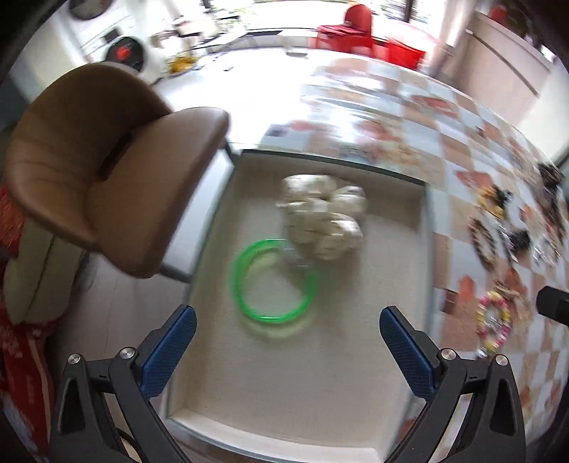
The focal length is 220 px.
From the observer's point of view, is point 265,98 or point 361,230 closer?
point 361,230

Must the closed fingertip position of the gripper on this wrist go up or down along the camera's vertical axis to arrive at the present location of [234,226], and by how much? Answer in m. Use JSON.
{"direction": "up", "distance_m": 0.052}

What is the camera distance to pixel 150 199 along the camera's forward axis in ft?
1.340

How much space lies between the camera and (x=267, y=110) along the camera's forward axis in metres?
1.089

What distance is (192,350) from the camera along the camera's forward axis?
7.40 inches

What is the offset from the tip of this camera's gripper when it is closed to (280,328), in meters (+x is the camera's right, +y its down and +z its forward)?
(-0.006, 0.043, 0.060)

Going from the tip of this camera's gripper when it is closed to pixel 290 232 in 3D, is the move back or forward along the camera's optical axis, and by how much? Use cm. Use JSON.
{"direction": "forward", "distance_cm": 7.2}

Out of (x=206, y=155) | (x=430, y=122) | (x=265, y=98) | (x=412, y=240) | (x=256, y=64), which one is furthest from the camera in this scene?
(x=256, y=64)

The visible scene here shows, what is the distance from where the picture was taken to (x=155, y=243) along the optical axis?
0.385m

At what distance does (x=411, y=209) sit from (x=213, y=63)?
215.1 centimetres

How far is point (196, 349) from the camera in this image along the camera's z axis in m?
0.188

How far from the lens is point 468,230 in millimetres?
209

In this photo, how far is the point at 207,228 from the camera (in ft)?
0.658

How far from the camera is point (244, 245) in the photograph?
221mm

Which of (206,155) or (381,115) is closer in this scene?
(381,115)

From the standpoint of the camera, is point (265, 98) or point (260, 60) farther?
point (260, 60)

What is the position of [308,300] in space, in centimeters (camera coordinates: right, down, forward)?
(2.0, 5.1, 19.4)

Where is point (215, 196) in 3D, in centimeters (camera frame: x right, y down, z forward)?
(-31.8, -20.9, 92.3)

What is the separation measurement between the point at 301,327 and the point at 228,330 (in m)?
0.070

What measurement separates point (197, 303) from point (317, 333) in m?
0.119

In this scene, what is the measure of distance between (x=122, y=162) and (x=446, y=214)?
0.737 meters

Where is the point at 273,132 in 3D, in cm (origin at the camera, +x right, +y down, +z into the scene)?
(-1.9, -15.3, 27.6)

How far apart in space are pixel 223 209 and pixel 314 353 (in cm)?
16.7

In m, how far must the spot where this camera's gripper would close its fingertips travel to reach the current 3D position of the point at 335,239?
0.079

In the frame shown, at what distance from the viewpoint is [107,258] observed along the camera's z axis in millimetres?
389

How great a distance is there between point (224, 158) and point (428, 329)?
1.054 meters

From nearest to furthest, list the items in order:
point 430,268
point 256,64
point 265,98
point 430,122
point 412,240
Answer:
1. point 430,268
2. point 412,240
3. point 430,122
4. point 265,98
5. point 256,64
